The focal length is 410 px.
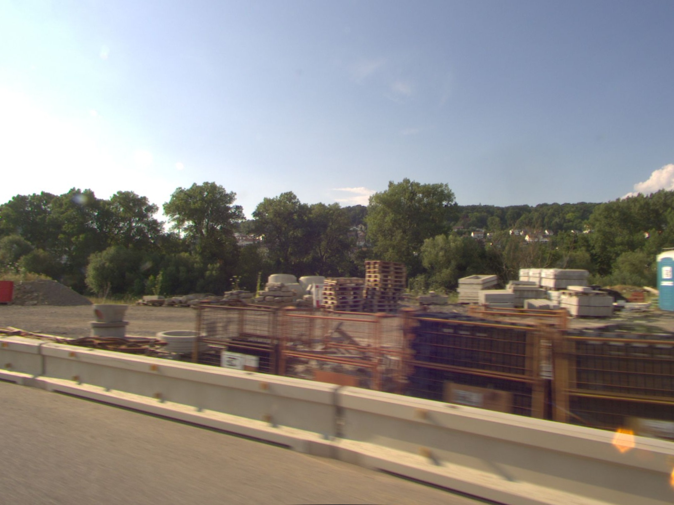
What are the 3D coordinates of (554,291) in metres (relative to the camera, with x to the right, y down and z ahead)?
(8.29, 1.41, 15.79)

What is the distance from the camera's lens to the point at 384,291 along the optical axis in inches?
571

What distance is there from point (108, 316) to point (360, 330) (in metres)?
5.58

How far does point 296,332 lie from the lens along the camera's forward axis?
9887mm

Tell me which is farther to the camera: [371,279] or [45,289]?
[45,289]

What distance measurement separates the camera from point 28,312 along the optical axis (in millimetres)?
13281

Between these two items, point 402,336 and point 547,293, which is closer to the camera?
point 402,336

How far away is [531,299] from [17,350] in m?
16.1

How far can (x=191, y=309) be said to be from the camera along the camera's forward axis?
14263 millimetres

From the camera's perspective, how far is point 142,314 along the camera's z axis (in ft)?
42.3

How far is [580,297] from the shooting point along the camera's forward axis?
14083mm

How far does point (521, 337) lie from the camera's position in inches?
395

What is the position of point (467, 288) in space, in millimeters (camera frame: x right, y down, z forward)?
(5487, 1471, 17392)

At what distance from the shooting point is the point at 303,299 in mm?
17368

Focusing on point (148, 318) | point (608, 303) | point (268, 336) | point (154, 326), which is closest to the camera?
point (268, 336)

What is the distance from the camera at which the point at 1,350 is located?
5344 mm

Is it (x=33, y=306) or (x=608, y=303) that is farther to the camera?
(x=33, y=306)

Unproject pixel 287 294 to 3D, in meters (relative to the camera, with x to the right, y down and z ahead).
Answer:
(-1.78, 1.47, 14.89)

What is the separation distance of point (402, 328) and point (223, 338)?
4.51 m

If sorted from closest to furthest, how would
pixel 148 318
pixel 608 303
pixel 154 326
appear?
pixel 154 326 → pixel 148 318 → pixel 608 303

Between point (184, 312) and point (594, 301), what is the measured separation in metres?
13.7

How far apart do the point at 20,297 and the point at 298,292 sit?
11.9 m

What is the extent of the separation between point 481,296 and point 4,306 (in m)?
17.6
